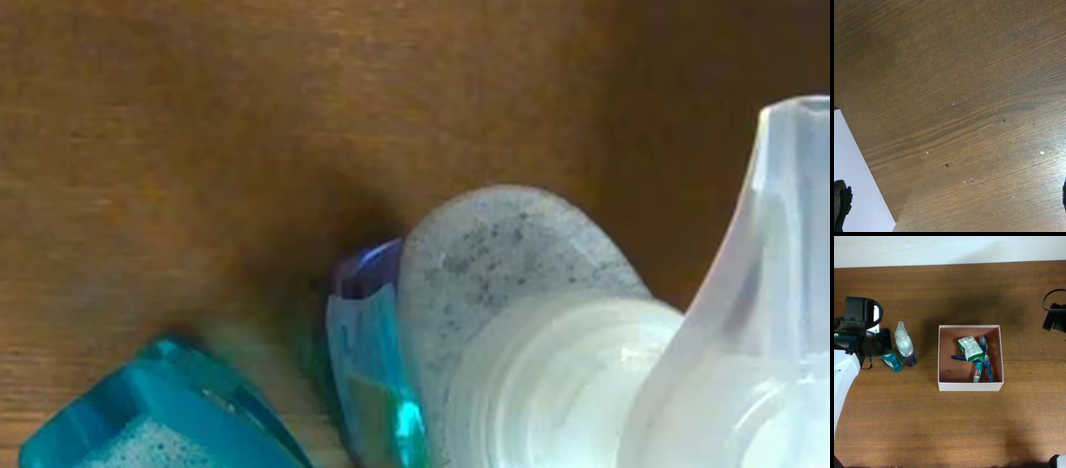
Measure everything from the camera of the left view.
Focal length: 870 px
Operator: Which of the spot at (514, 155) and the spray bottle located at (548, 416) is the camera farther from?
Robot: the spot at (514, 155)
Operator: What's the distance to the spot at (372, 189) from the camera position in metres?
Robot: 0.258m
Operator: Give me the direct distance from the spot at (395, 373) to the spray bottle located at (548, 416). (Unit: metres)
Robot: 0.042m
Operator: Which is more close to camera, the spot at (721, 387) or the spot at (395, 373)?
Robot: the spot at (721, 387)
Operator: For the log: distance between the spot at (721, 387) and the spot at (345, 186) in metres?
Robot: 0.173m
